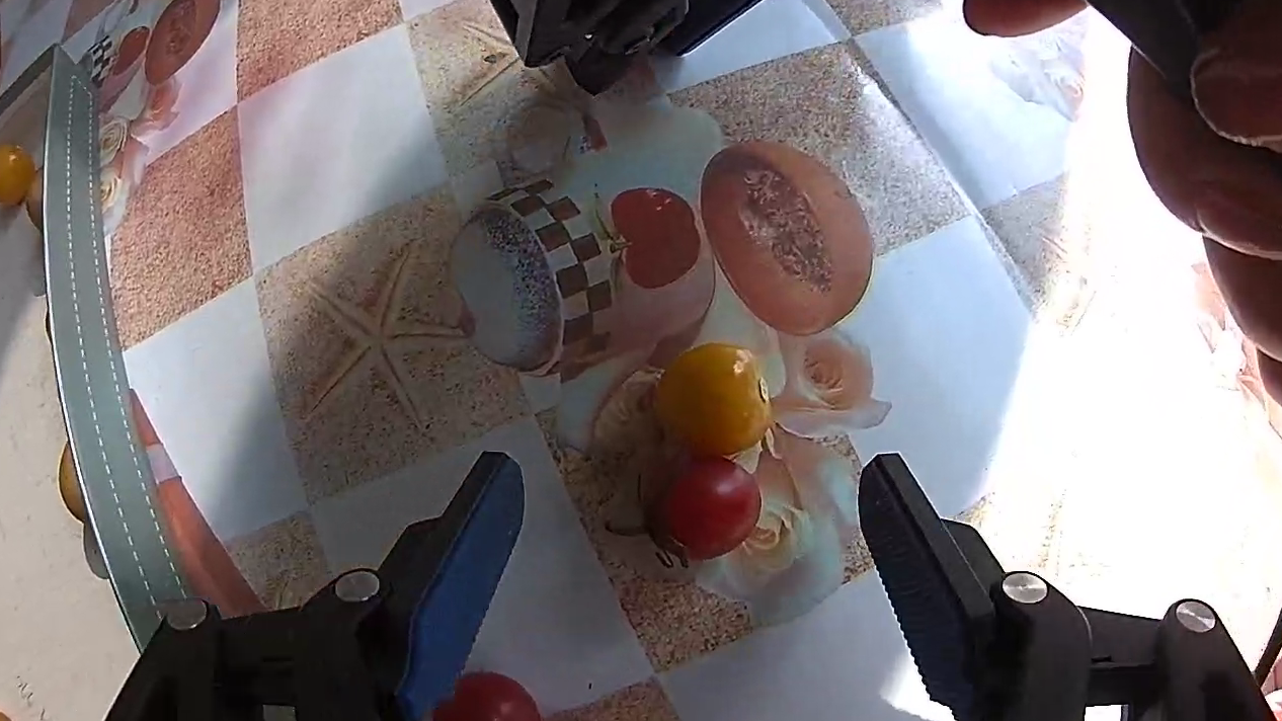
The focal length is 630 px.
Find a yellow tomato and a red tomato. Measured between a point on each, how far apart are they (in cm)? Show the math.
Yellow tomato: pixel (713, 399), depth ≈ 12.4 cm
Red tomato: pixel (709, 505), depth ≈ 11.7 cm
Offset in the image plane ≈ 2.0 cm
Depth offset = 12.4 - 11.7 = 0.7 cm
Total distance = √(offset in the image plane² + depth offset²) = √(2.0² + 0.7²) = 2.1 cm
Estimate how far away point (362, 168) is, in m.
0.156
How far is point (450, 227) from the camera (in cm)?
15.2
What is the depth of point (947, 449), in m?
0.141
